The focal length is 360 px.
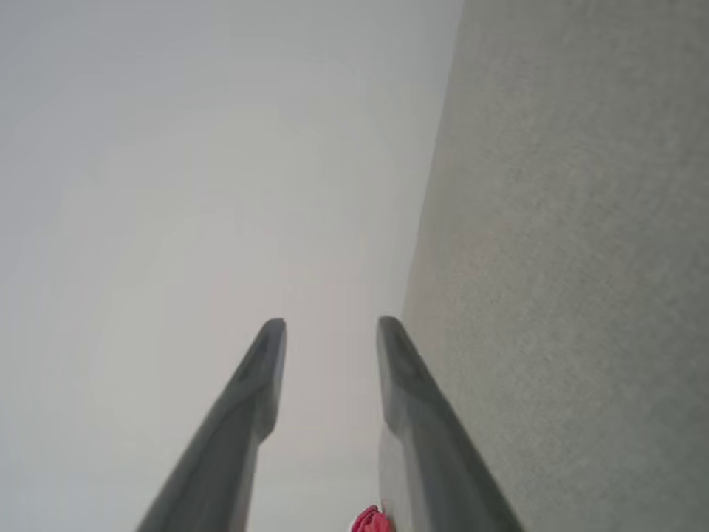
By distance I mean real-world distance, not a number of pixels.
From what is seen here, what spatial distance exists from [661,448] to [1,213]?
0.703 m

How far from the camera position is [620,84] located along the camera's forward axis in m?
0.154

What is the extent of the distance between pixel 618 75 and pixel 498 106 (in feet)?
0.351

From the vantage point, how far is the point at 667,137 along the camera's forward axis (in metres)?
0.135

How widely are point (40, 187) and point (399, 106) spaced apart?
0.513 m

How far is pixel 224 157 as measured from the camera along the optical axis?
49.5cm

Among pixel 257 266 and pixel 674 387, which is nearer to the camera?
pixel 674 387

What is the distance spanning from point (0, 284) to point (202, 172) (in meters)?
0.360

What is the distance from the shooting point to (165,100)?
1.494 feet

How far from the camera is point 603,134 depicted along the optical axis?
164 millimetres

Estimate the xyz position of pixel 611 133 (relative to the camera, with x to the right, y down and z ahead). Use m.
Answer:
(0.108, -0.056, 0.160)

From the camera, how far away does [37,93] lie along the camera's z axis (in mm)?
423

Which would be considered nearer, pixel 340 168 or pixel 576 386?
pixel 576 386

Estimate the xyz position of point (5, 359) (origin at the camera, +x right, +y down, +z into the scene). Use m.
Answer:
(-0.585, 0.158, 0.548)

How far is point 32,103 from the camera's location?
16.73 inches

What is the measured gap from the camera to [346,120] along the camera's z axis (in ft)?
1.661

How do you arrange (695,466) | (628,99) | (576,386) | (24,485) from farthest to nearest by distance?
(24,485), (576,386), (628,99), (695,466)
